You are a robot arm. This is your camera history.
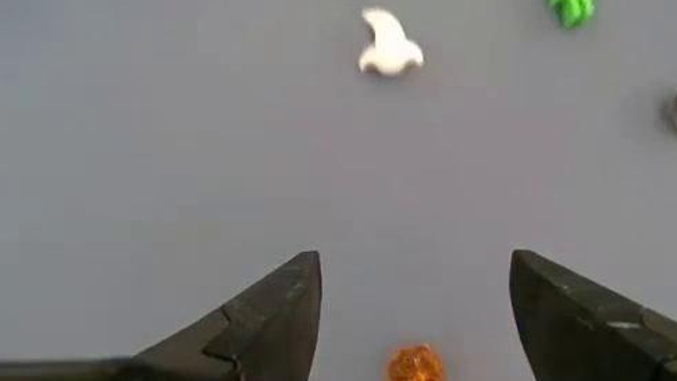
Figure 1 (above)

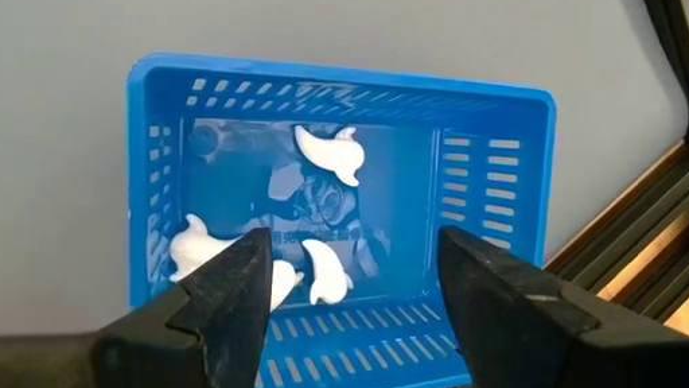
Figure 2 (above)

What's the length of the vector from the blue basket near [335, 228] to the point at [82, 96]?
About 0.118 m.
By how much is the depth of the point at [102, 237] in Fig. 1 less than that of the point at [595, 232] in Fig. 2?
0.089 m.
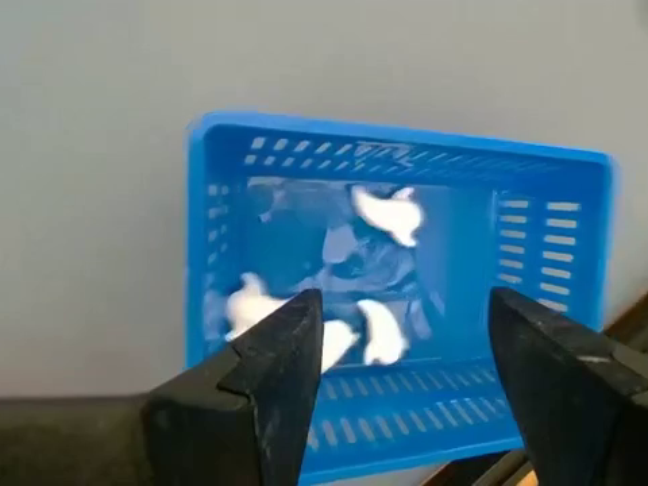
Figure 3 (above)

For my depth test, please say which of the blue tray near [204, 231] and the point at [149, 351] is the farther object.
The point at [149, 351].
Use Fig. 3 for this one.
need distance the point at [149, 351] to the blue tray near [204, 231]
About 0.080 m.
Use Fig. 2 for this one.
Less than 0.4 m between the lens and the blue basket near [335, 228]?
Yes.
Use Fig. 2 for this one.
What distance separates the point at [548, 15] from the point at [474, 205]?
About 0.119 m.
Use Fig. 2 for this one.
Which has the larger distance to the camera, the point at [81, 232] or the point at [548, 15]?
The point at [548, 15].
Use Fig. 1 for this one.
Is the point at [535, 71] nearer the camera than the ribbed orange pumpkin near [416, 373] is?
No.
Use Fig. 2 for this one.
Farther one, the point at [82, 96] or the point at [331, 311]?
The point at [331, 311].
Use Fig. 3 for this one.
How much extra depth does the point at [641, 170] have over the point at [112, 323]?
About 0.056 m.
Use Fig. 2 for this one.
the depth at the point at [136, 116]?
About 0.113 m.
